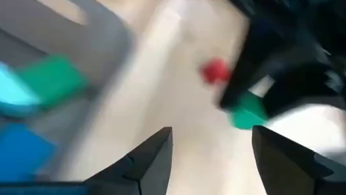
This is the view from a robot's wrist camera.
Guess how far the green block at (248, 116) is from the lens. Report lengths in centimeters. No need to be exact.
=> 17 cm.
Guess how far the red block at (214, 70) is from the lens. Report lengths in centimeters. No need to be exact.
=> 29 cm.
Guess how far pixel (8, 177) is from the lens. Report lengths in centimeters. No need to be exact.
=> 14 cm.
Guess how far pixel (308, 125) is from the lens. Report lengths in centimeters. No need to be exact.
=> 42 cm.
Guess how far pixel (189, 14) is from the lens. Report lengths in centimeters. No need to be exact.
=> 32 cm.
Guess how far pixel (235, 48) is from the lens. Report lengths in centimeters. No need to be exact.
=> 36 cm.
